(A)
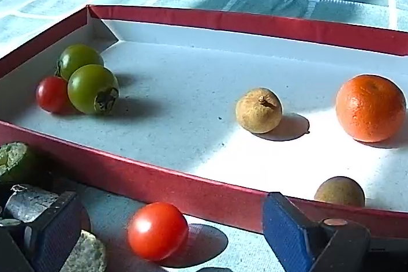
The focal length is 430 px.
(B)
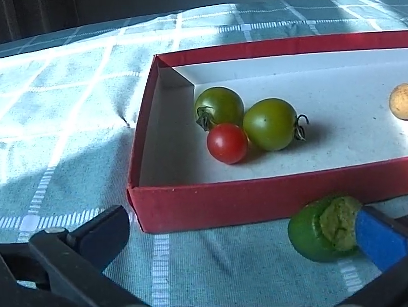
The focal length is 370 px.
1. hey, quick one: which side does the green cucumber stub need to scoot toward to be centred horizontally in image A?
Right.
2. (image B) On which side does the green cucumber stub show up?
Right.
